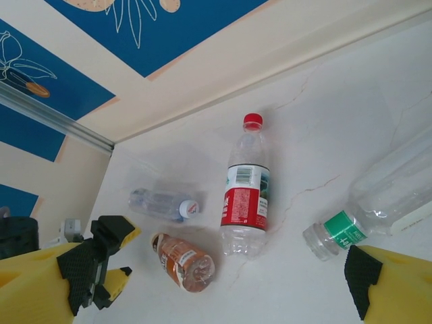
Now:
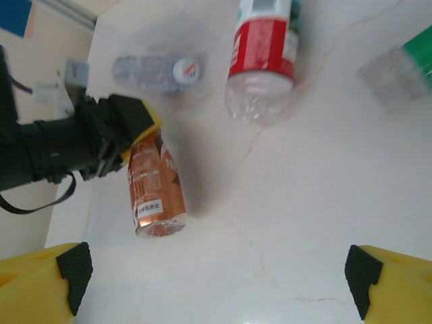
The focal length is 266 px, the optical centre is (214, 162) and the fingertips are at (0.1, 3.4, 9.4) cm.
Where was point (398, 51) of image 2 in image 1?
[323, 226]
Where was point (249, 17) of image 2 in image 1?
[234, 186]
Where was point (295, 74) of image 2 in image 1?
[267, 222]
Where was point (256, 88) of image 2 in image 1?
[241, 234]
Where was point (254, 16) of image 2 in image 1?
[237, 186]
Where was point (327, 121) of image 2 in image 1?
[290, 259]
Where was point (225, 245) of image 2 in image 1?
out of view
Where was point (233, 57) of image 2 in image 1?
[224, 210]
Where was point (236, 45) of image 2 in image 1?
[225, 203]
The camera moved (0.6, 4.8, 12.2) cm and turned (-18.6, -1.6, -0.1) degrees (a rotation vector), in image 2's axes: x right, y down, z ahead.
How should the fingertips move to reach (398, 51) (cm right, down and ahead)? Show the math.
In image 1: (323, 226)
Lens distortion: small
With the camera's turn undone = (323, 226) rotated by (18.6, 1.6, 0.1) degrees = (329, 139)
Disparity in y = 139 − 51 = 88 px
Pixels from centre = 139 − 162 = -23 px
Depth = (focal length × move down − pixels from centre × move ahead) / disparity = (266 × 4.8 − (-23) × 12.2) / 88 = (1276.8 − (-280.6)) / 88 = 1557.4 / 88 = 17.7 cm
Right of the camera ≈ 12.4 cm
Down from the camera ≈ -7.4 cm
From the fingertips = (right, down, depth) − fingertips = (12.4, -7.4, 17.7) − (0.1, 3.4, 9.4) = (12.3, -10.8, 8.3) cm
Is that point where the fingertips would close? no
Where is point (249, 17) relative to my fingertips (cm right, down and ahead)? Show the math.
In image 1: (234, 186)
Lens distortion: small
With the camera's turn undone = (234, 186) rotated by (18.6, 1.6, 0.1) degrees = (242, 98)
Disparity in y = 98 − 17 = 81 px
Pixels from centre = 98 − 162 = -64 px
Depth = (focal length × move down − pixels from centre × move ahead) / disparity = (266 × 4.8 − (-64) × 12.2) / 81 = (1276.8 − (-780.8)) / 81 = 2057.6 / 81 = 25.4 cm
Right of the camera ≈ 3.3 cm
Down from the camera ≈ -14.0 cm
From the fingertips = (right, down, depth) − fingertips = (3.3, -14.0, 25.4) − (0.1, 3.4, 9.4) = (3.2, -17.4, 16.0) cm
Is that point where the fingertips would close? no
